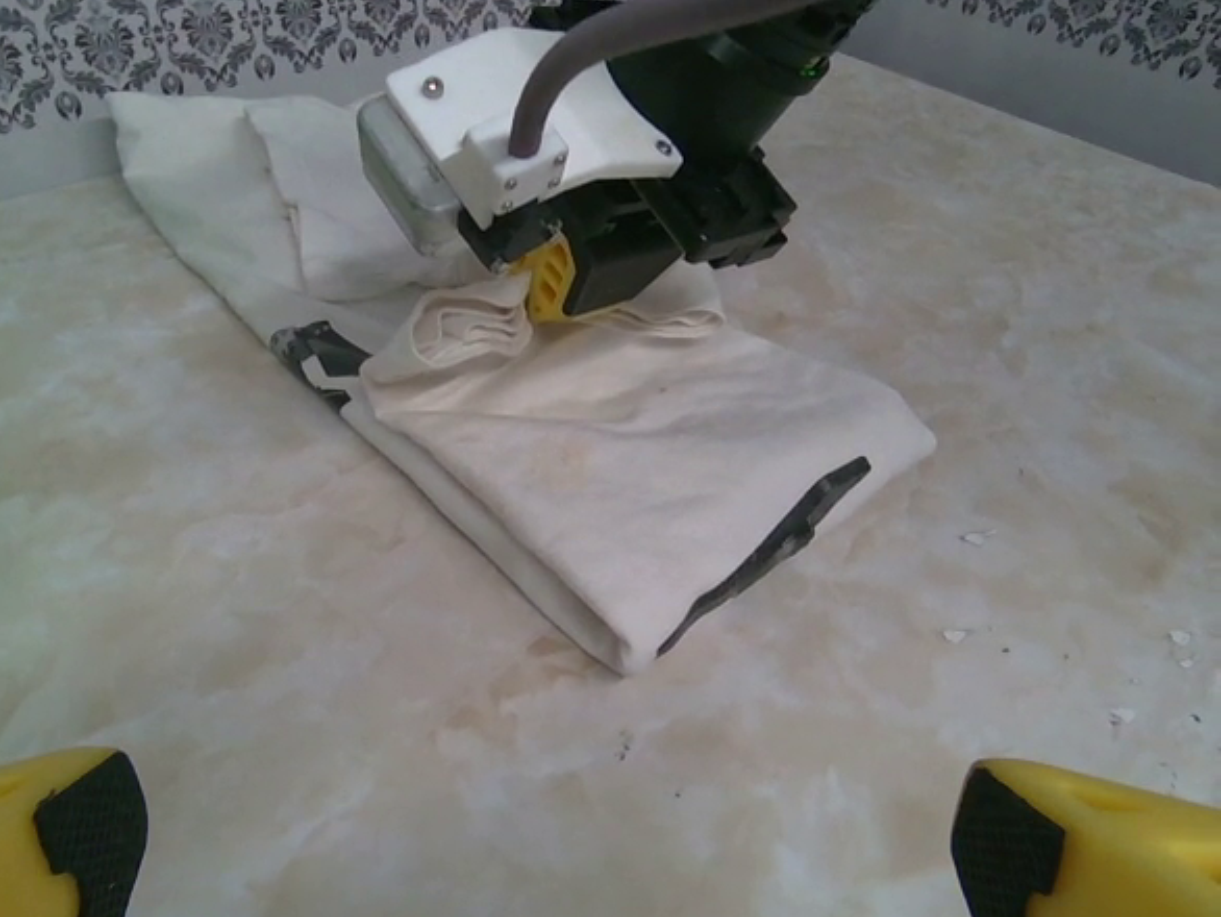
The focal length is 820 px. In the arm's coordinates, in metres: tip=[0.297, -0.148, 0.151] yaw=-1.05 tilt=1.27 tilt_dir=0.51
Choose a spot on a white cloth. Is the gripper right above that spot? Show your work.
White cloth: at (626, 463)
Going straight down, the gripper lands: below the picture
Gap right in the picture: about 0.034 m
Gap up in the picture: about 0.178 m
Picture right, in the arm's axes = (cos(yaw), sin(yaw)) = (cos(-1.05), sin(-1.05)) = (0.498, -0.867)
Picture up, in the arm's axes = (-sin(yaw), cos(yaw)) = (0.867, 0.498)
Move = gap right * picture right + gap up * picture up = 0.034 * (0.498, -0.867) + 0.178 * (0.867, 0.498) = (0.171, 0.059) m
Target = tip + move = (0.297, -0.148) + (0.171, 0.059) = (0.468, -0.089) m
Distance to move = sqrt(0.171^2 + 0.059^2) = 0.181 m
Lined up (within 0.02 m)? 0.181 >= 0.02, so no
